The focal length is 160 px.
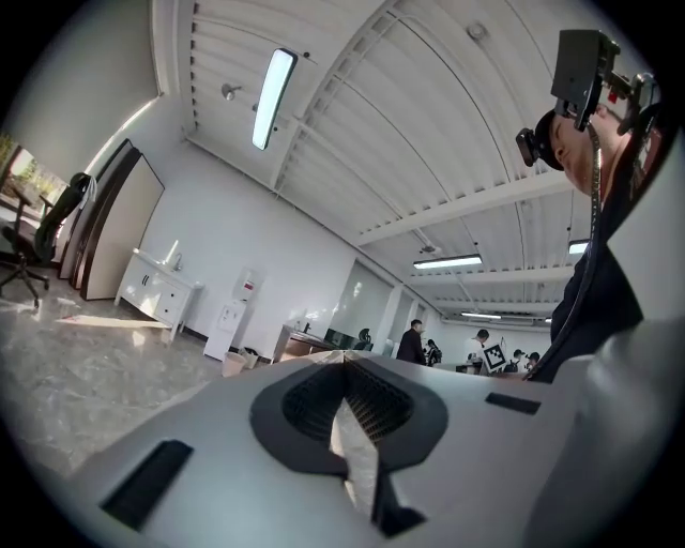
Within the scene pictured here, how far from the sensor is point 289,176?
2.392 meters

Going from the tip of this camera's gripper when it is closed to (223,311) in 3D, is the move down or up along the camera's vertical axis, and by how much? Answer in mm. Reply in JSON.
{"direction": "down", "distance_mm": 455}

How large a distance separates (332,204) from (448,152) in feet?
6.552

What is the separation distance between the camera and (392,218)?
2.534m

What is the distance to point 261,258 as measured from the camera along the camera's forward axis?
2.572 metres

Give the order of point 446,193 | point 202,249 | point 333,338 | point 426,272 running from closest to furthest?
point 446,193
point 202,249
point 333,338
point 426,272

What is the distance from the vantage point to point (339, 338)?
331.7cm

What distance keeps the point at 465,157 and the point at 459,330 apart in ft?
17.175

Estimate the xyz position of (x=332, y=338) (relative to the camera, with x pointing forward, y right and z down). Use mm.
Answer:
(3223, -229, 1351)

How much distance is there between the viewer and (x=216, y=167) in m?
2.115

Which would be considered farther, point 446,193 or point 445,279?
point 445,279

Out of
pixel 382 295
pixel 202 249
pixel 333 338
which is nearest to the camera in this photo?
pixel 202 249

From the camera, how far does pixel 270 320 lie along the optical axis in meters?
2.579

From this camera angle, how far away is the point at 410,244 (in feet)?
9.760

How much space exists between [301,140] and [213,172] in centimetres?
177.3

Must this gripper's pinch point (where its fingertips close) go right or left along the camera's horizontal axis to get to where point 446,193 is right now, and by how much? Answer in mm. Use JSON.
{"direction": "right", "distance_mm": 1264}

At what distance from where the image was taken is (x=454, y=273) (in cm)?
318.8

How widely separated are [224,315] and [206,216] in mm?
1627

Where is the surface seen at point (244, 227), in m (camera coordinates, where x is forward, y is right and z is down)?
(2.423, -1.663, -0.787)

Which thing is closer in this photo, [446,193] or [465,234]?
[446,193]

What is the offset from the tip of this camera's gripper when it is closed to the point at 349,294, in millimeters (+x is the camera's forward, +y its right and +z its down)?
(3519, 131, 420)

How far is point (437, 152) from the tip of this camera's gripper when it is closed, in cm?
198.5

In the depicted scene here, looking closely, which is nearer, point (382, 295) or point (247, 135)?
point (247, 135)

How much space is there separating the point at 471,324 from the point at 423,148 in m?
5.287

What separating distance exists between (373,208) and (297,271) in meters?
1.728

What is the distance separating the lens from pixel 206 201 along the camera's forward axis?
2.059 meters

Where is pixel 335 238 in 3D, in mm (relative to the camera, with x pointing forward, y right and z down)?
(3400, -166, -770)
